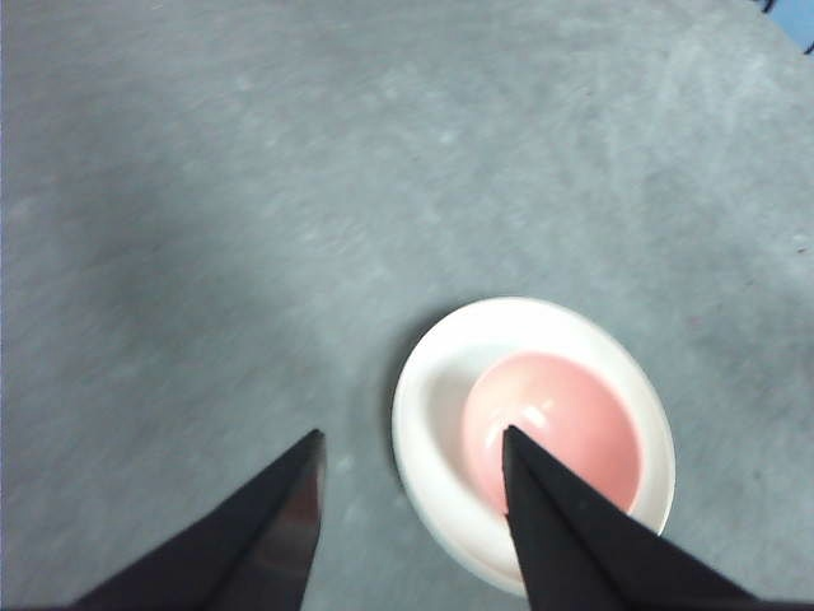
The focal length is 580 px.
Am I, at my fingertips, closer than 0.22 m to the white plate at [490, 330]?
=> No
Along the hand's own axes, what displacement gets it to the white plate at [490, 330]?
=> Right 0.054 m; down 0.096 m; forward 0.292 m
